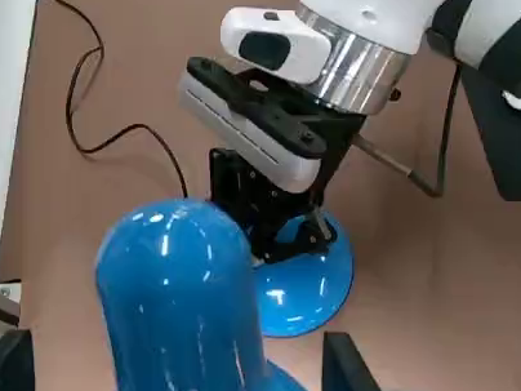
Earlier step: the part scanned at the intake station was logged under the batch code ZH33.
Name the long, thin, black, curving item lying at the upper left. A black cable
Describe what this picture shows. A white and silver robot arm with a black gripper reaches down beside glossy blue rounded objects on a brown surface.
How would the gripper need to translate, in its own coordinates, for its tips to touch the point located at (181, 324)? In the end effector's own frame, reaching the point located at (181, 324) takes a move of 0.1 cm right, 0.8 cm up and 0.8 cm back.
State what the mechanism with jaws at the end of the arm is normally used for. It is used to grasp and hold objects.
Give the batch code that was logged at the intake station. The batch code logged was ZH33.
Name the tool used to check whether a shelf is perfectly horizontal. A spirit level
